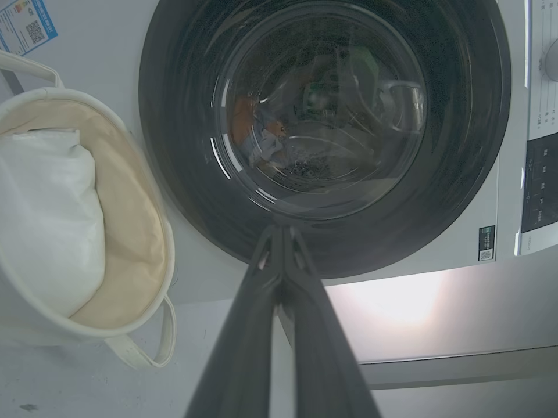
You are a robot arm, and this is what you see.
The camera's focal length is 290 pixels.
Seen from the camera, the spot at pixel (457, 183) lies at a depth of 391 mm.
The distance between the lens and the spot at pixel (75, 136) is 448 mm.
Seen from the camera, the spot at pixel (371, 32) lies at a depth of 369 mm.
